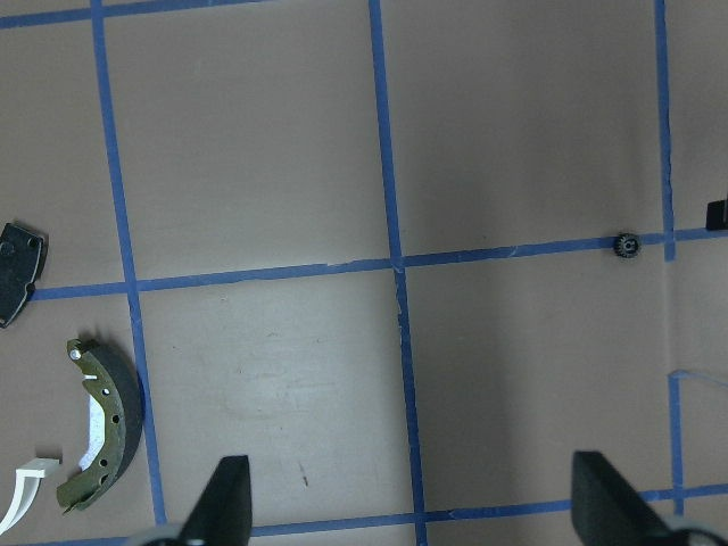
- Distance of point [195, 21] from the lens?
- approximately 17.8 inches
- what depth is point [284, 152] at
- approximately 18.2 inches
- Is the gap between the camera and point [509, 362] smaller than 10 inches?
- no
- How far off is point [542, 216] from whoever took this picture?
- approximately 18.3 inches
- In the actual world, point [271, 212] is how far from point [352, 189]?
- approximately 2.9 inches
